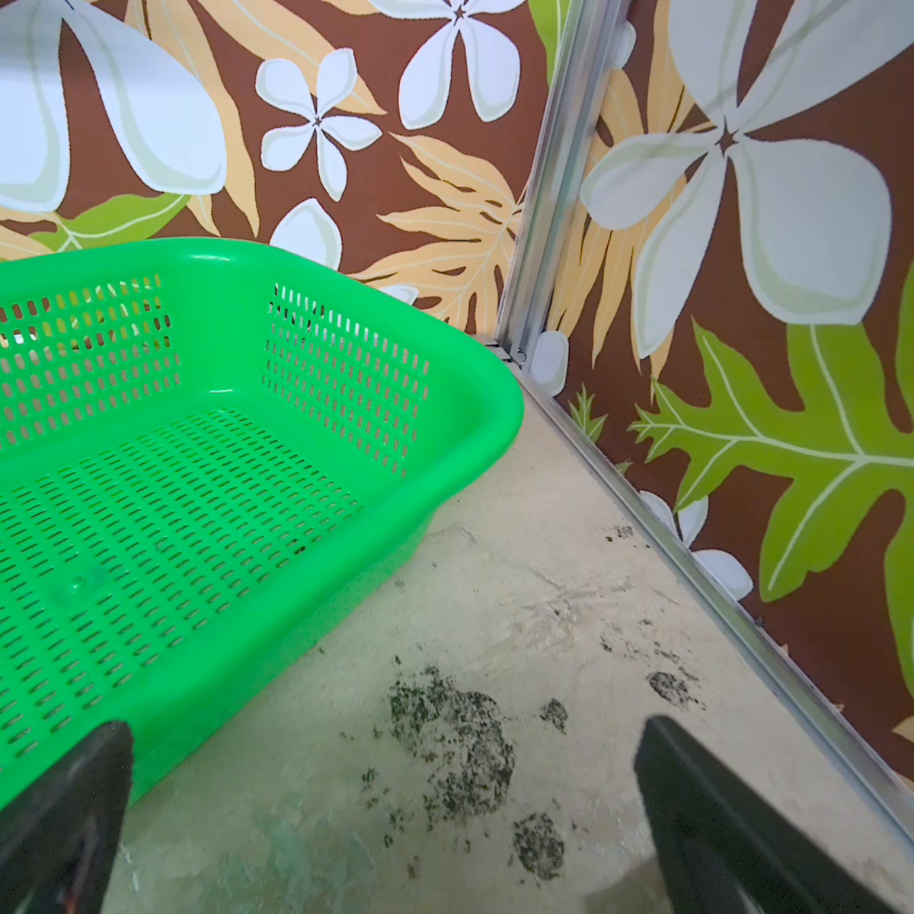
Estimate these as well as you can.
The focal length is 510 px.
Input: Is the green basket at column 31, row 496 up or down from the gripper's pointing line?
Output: down
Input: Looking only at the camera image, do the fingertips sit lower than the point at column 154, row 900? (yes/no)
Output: no
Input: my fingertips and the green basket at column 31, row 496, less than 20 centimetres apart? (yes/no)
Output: no
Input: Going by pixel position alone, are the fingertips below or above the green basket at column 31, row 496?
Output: below
